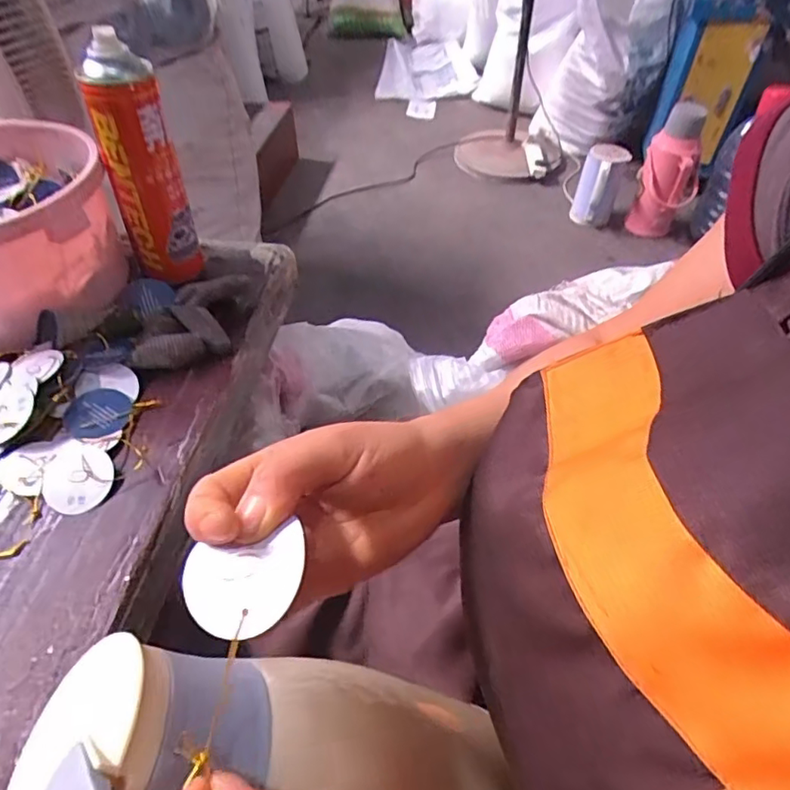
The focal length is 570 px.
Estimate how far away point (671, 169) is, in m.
1.487
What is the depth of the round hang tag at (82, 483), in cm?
43.5
